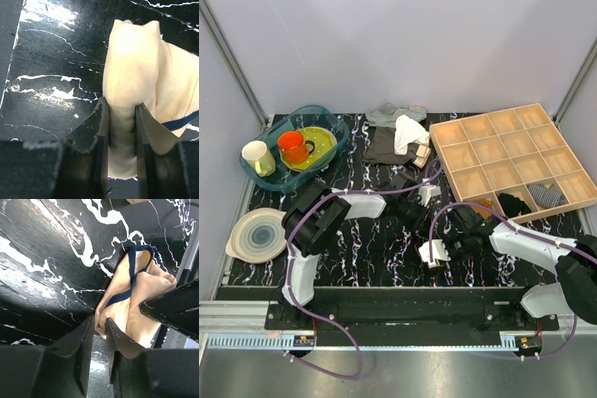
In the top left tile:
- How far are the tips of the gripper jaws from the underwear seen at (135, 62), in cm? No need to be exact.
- 4 centimeters
